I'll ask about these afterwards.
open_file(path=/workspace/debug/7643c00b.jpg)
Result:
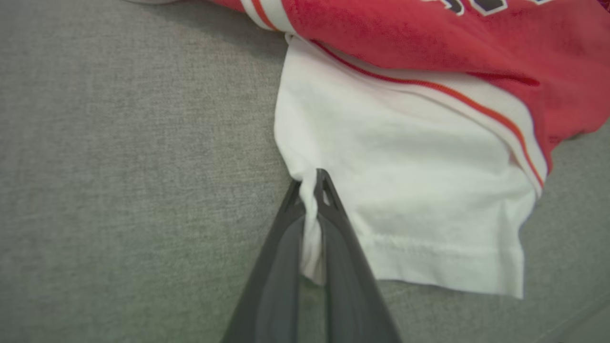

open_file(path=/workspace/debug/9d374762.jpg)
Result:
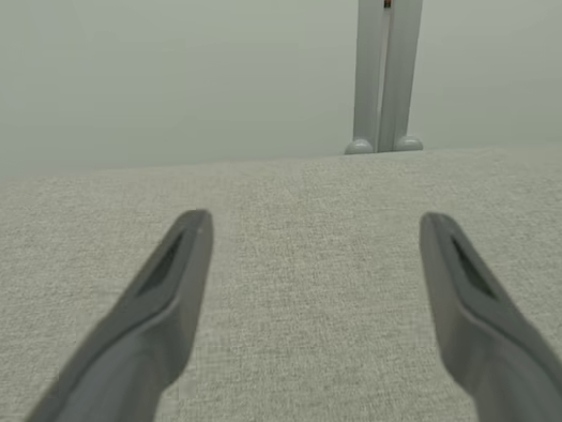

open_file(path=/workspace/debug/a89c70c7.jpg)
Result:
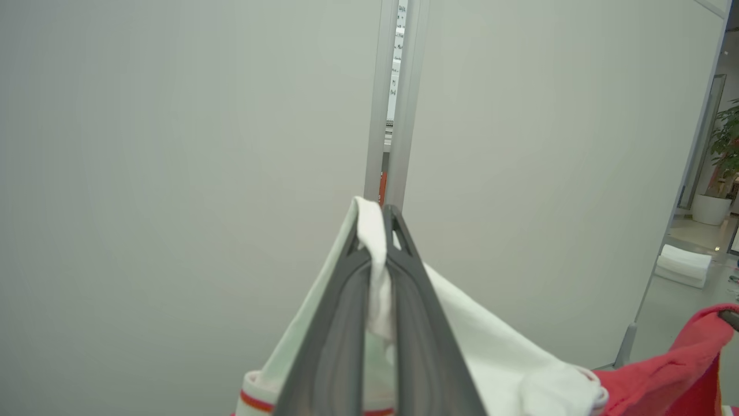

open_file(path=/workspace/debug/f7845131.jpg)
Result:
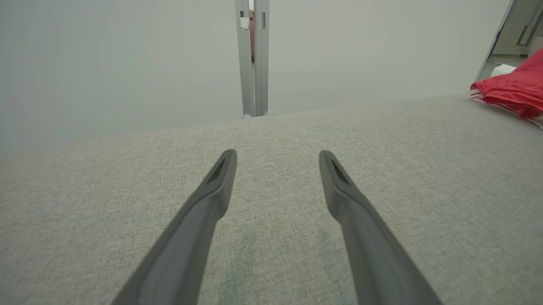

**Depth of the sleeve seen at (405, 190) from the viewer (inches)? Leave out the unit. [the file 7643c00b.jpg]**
3.8

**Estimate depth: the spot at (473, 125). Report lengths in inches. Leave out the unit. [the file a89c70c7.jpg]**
22.4

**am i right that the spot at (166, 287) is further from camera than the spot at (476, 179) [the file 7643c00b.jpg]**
no

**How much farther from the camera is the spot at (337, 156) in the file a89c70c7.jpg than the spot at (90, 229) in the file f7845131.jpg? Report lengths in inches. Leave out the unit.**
14.6

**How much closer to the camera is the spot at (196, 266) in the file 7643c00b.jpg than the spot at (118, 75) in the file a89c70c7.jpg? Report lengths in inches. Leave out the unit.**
12.1

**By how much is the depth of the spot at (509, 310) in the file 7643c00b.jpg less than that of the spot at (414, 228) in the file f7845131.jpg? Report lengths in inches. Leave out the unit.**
1.4

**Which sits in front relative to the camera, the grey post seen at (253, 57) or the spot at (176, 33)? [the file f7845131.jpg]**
spot at (176, 33)

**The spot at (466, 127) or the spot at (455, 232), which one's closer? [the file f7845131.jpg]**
spot at (455, 232)

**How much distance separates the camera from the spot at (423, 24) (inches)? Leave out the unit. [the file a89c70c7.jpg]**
19.7

